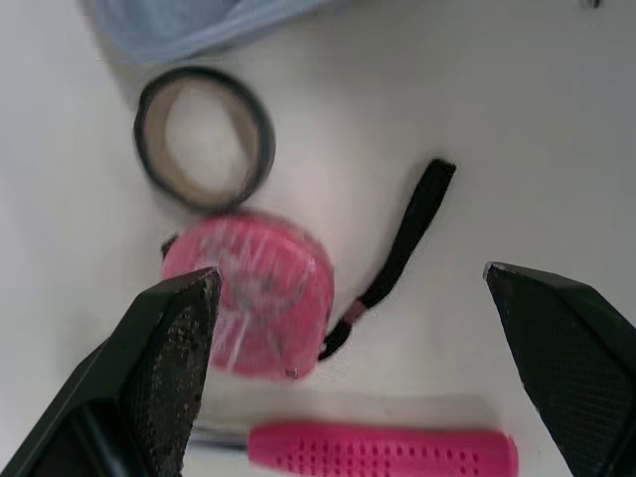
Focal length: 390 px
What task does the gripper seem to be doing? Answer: Probably reaching to pick something up
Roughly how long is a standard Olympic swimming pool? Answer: An Olympic swimming pool is 50 metres long.
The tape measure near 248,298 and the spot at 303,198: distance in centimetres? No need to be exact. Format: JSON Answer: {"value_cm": 3}
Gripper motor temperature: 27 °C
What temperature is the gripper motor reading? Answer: 27 °C
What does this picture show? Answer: A gripper's two dark jaws are open over a white surface holding a roll of tape, a rounded red object with a black strap, and a pink-handled tool.
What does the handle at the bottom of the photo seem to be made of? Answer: It seems to be made of pink plastic or rubber.
